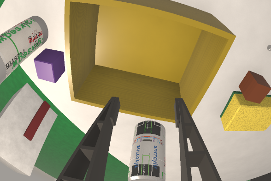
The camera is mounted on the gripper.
Lateral offset direction of the block at [254, 87] relative to the TCP: left or right? right
Tell me whether the cube at [50, 65] sits left of the fingers. yes
Left or right of the gripper: the sponge at [249, 113]? right
Camera distance of the can at [148, 155]? In centimetres, please. 25.0
How far is the fingertip position from the bottle? In centimetres, please. 17.0
